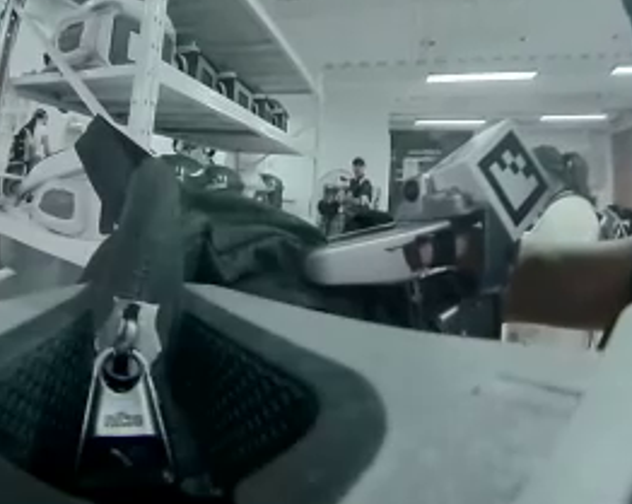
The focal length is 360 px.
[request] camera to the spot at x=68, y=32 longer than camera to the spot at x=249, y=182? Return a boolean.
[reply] false
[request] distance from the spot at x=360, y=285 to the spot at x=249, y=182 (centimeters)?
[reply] 149
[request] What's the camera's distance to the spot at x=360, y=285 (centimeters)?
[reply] 29
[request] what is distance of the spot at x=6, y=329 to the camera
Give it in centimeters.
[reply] 7
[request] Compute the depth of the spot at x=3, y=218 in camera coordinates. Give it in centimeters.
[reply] 77
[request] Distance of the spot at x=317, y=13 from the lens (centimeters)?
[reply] 302
